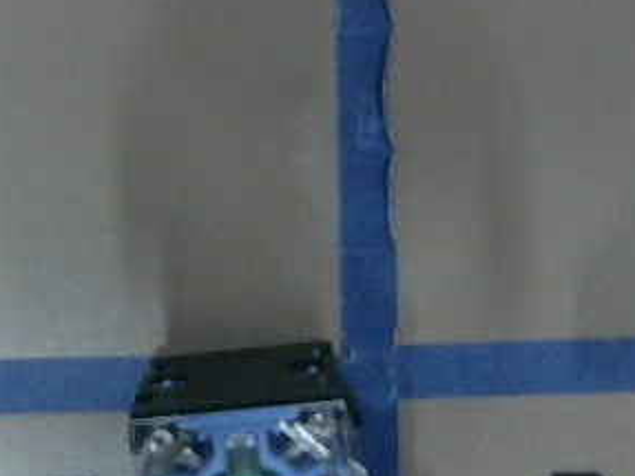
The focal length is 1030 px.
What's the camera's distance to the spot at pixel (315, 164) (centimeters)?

About 17.2 cm.

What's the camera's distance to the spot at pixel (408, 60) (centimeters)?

Depth: 16.9 cm.

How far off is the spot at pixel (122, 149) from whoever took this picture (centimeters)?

The depth is 17.0 cm.

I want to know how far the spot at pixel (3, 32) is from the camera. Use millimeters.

Close to 164 mm.

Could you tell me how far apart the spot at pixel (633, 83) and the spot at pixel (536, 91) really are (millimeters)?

~16 mm

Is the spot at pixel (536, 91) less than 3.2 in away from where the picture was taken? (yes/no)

no

